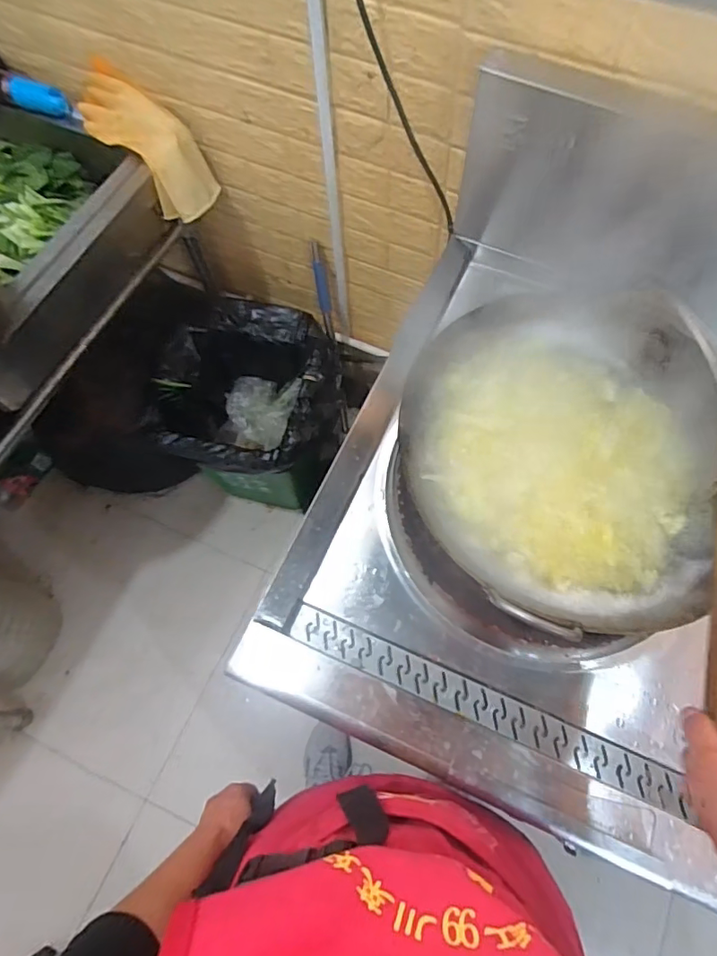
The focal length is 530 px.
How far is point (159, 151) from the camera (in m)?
0.884
